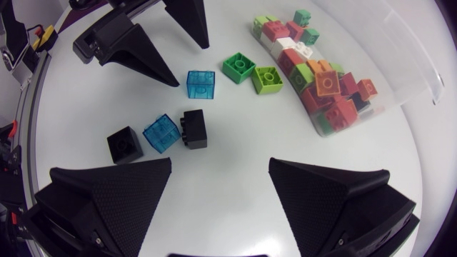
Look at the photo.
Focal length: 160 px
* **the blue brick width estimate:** 0.031 m.
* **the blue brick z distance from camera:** 0.179 m.
